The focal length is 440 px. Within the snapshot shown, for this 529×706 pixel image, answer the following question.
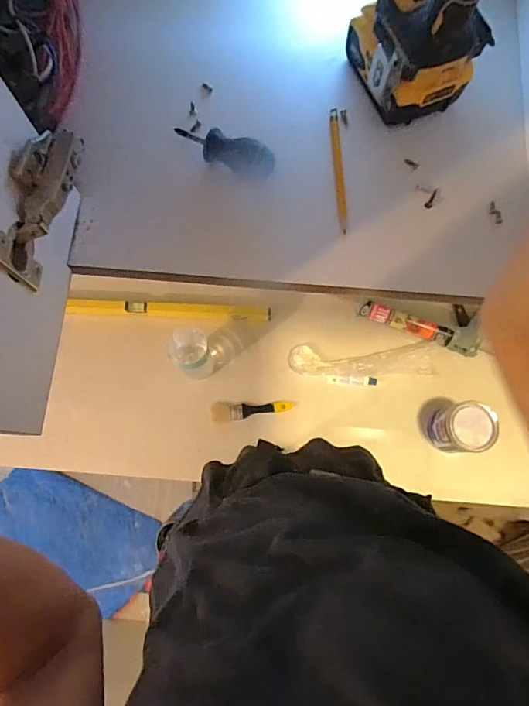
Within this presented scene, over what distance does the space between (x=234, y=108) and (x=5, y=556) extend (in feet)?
1.400

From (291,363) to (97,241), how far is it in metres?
0.648

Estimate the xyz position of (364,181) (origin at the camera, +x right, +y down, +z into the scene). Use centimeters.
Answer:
(9.9, -17.0, 43.6)

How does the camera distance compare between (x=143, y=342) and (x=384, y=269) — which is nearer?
(x=384, y=269)

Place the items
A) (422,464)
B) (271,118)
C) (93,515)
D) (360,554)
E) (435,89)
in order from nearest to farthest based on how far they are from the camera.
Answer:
(360,554), (435,89), (271,118), (422,464), (93,515)

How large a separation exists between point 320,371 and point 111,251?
0.646 m

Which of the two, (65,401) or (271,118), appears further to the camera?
(65,401)

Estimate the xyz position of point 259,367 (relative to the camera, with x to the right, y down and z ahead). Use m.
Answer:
(-0.011, 0.033, 1.004)

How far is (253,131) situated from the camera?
0.438 m

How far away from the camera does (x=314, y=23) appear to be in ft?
1.555

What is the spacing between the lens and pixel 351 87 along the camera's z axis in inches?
17.56

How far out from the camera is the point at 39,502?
1.724 m

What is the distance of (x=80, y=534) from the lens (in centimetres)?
171.1

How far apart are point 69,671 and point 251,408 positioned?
0.710m

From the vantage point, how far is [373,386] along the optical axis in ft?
3.246

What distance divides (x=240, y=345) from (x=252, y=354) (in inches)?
1.42

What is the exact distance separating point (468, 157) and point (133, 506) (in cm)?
168.4

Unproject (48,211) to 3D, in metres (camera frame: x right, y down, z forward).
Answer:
(-0.159, -0.104, 0.324)

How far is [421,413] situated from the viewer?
97.2cm

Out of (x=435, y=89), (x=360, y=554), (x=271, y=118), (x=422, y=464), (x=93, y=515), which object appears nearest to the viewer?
(x=360, y=554)

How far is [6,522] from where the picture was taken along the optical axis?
1743 millimetres

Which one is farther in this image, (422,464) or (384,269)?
(422,464)

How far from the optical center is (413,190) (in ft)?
1.418
